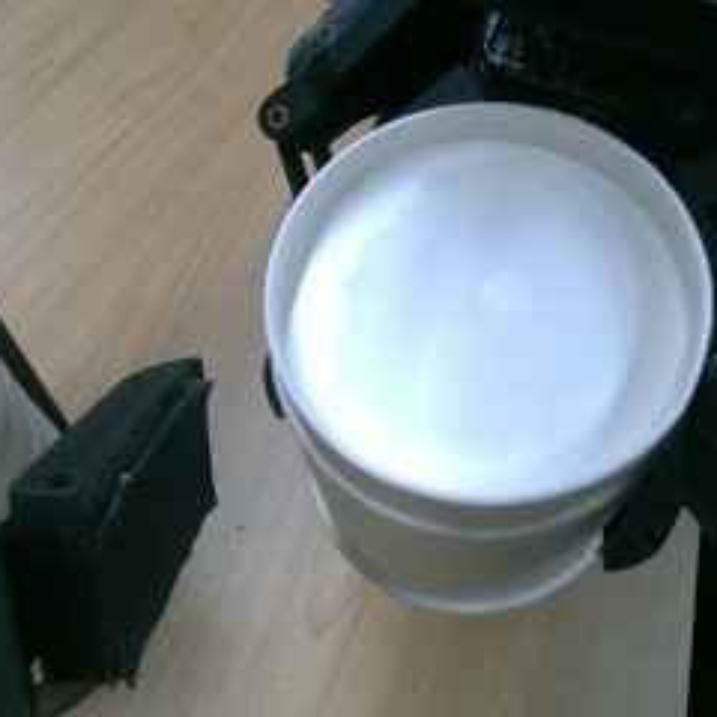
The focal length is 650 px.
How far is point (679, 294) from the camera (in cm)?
8.3
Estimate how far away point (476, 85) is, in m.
0.123
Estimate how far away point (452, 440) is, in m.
0.086
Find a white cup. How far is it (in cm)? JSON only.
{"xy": [488, 276], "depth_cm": 8.6}
